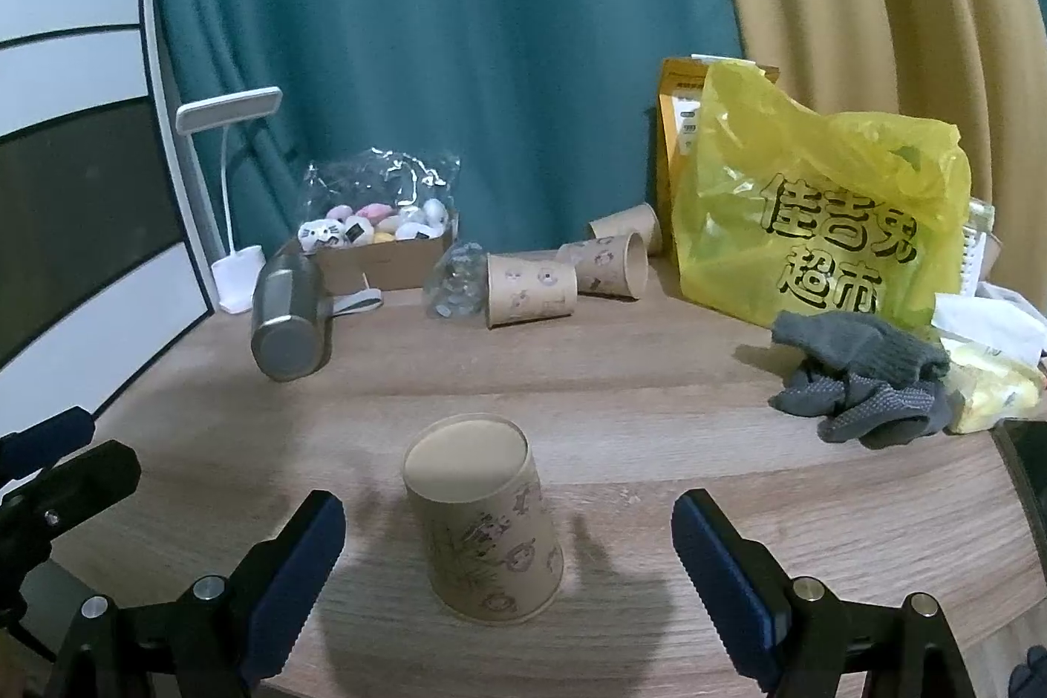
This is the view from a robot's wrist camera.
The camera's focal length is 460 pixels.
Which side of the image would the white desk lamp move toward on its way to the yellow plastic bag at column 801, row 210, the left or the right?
Right

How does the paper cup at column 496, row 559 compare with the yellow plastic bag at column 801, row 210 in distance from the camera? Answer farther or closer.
Closer

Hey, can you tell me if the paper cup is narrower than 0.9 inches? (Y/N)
N

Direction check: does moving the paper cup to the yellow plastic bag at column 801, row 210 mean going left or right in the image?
Right

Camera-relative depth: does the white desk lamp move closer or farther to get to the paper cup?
Closer

